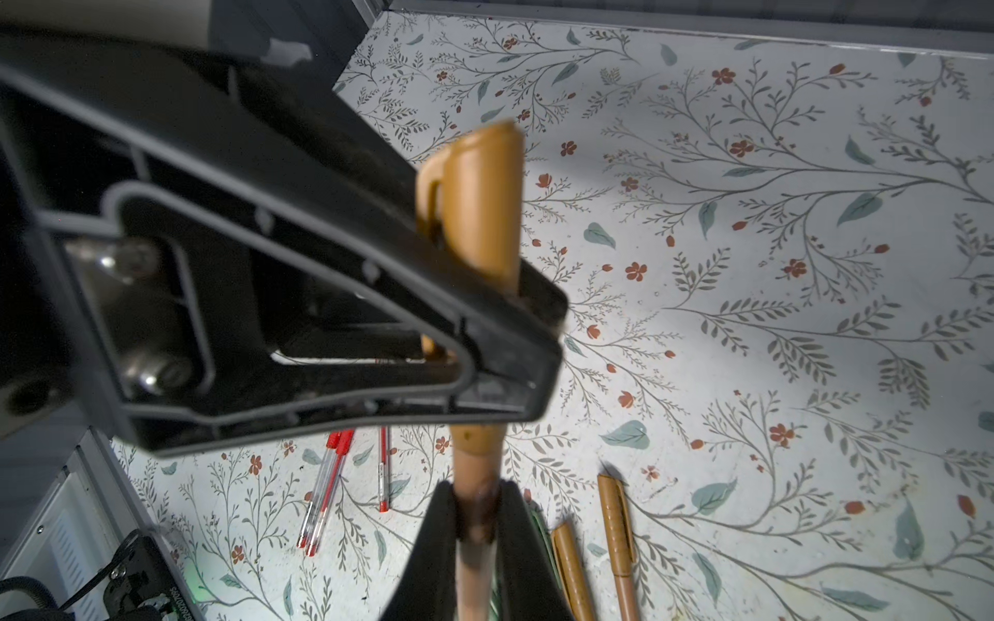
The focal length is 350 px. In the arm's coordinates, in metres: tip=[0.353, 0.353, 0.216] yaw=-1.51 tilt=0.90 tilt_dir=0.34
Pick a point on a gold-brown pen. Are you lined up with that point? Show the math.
Gold-brown pen: at (609, 486)
Spot straight below the gripper: (483, 503)
Error right in the image ≈ 0.029 m
Error up in the image ≈ -0.007 m, after correcting for the viewing angle (in raw pixels, the point is above the landing spot)
Image right, in the arm's axes = (cos(yaw), sin(yaw)) = (cos(-1.51), sin(-1.51)) = (0.061, -0.998)
Image up, in the arm's axes = (-sin(yaw), cos(yaw)) = (0.998, 0.061)
Move = error right × image right + error up × image up = 0.029 × (0.061, -0.998) + (-0.007) × (0.998, 0.061) = (-0.005, -0.029) m
New position = tip + move = (0.353, 0.353) + (-0.005, -0.029) = (0.348, 0.324) m
Distance to move = √((-0.005)² + (-0.029)²) = 0.029 m
Lined up (within 0.02 m)? 0.029 ≥ 0.02, so no
